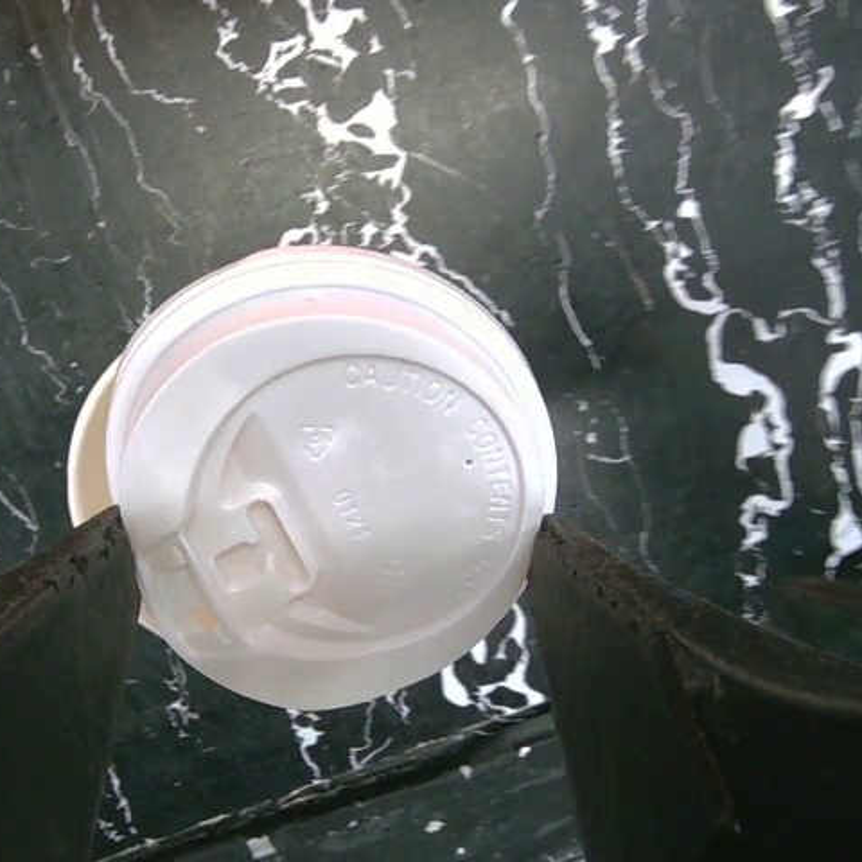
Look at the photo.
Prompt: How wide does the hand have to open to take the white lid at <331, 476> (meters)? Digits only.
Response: 0.074

